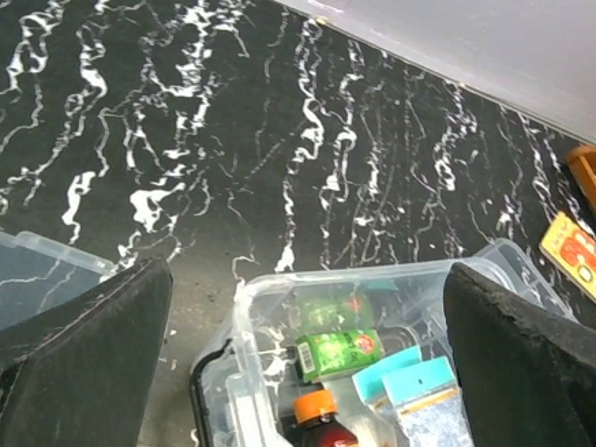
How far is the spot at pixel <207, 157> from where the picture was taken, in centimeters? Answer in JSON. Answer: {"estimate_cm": 49.0}
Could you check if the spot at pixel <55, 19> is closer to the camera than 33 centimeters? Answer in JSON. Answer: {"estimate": false}
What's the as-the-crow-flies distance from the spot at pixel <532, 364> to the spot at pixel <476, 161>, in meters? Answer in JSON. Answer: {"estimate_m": 0.602}
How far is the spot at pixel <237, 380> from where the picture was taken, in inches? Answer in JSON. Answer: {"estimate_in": 10.9}
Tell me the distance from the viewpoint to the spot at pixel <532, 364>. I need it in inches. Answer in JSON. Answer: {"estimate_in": 3.5}
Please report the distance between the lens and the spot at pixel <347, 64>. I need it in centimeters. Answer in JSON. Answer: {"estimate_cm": 64.9}
